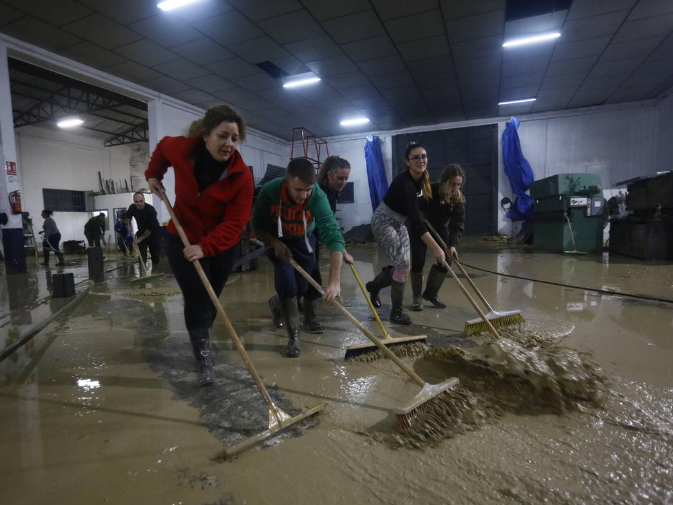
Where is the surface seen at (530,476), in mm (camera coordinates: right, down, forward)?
(601, 699, 1208)

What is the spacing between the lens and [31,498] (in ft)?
3.61

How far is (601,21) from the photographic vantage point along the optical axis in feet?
22.1

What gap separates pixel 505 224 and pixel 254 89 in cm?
841

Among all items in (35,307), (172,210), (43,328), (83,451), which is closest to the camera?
(83,451)

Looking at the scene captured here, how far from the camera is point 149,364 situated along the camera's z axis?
2260 mm

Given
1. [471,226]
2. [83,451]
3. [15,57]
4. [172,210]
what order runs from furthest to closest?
1. [471,226]
2. [15,57]
3. [172,210]
4. [83,451]

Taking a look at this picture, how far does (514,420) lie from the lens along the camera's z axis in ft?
5.11

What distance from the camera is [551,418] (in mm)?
1568

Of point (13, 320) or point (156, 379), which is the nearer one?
point (156, 379)

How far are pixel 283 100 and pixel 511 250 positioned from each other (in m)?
6.69

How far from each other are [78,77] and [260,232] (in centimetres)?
725

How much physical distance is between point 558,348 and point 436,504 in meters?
1.51

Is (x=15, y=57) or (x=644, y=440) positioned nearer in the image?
(x=644, y=440)

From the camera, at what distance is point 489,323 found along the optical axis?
2550 mm

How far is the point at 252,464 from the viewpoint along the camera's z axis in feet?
4.19

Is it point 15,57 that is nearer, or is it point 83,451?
point 83,451

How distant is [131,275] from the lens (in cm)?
645

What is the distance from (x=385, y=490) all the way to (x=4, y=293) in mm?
5980

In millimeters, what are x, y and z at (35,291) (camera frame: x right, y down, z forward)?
(-4143, 537, 5007)

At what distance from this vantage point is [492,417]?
157 cm

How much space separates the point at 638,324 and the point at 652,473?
6.80ft

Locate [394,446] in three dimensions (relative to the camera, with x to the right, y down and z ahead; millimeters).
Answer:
(208, 708, 1390)
